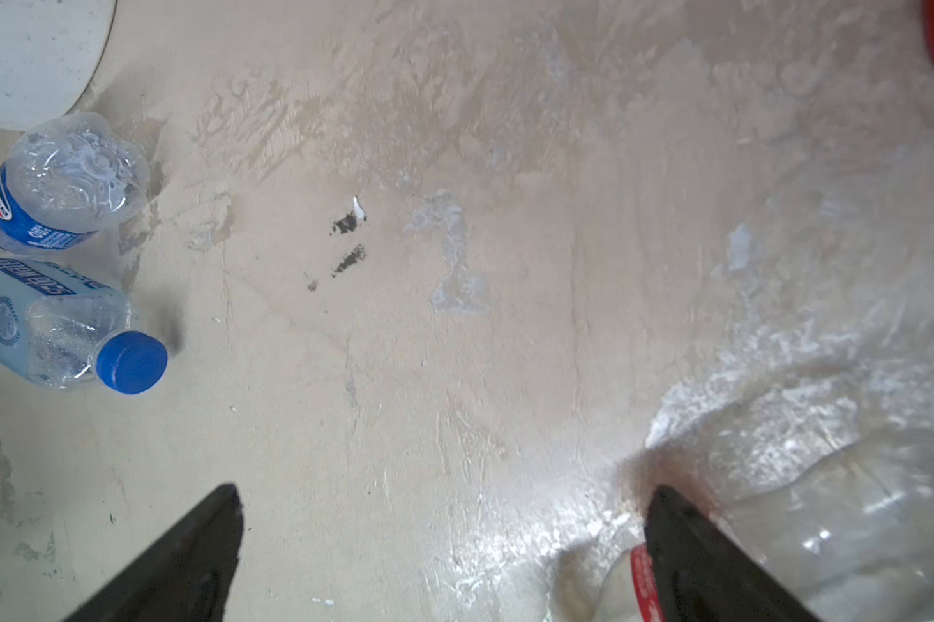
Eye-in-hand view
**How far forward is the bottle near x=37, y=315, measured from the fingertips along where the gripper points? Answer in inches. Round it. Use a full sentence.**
The forward offset of the bottle near x=37, y=315 from the gripper's fingertips along the gripper's pointing direction is 6 inches.

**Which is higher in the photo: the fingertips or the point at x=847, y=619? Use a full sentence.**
In the photo, the fingertips appear higher than the point at x=847, y=619.

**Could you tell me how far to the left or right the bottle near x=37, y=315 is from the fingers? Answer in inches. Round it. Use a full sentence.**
The left/right gap between the gripper fingers and the bottle near x=37, y=315 measures 9 inches to the left.

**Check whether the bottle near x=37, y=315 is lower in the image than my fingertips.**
No.

